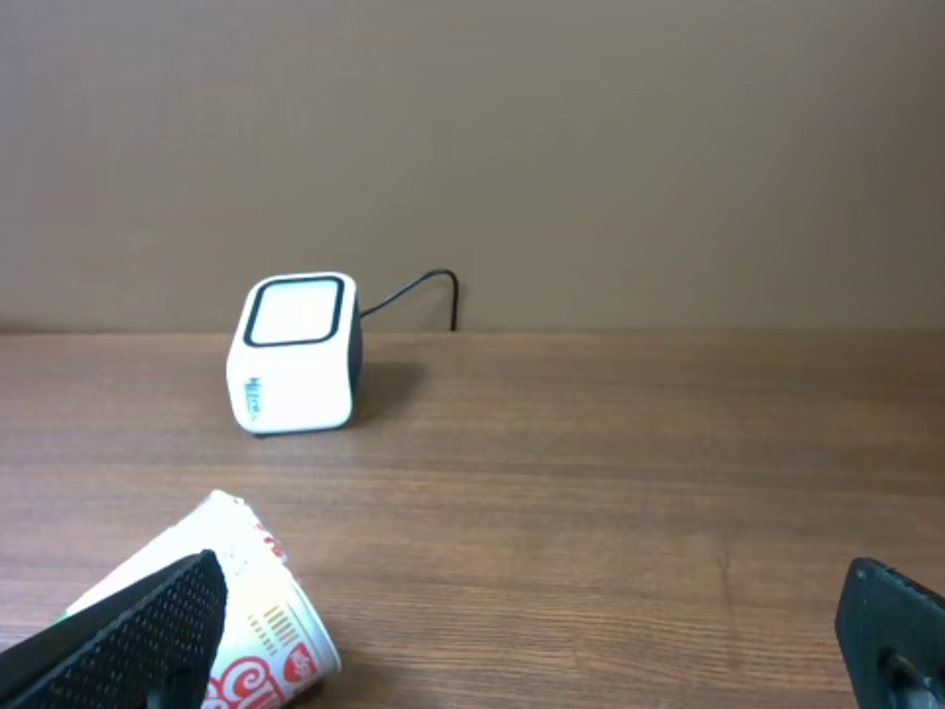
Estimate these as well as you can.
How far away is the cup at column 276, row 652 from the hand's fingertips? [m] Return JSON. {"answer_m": 0.192}
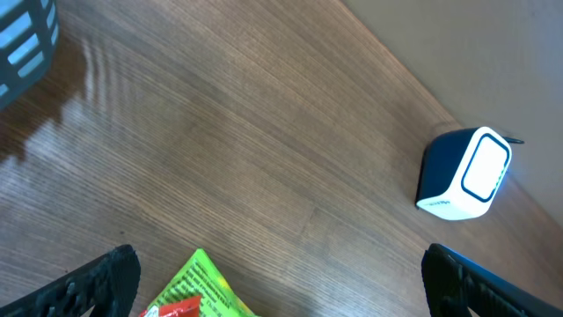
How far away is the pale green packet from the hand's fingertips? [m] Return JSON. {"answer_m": 0.166}
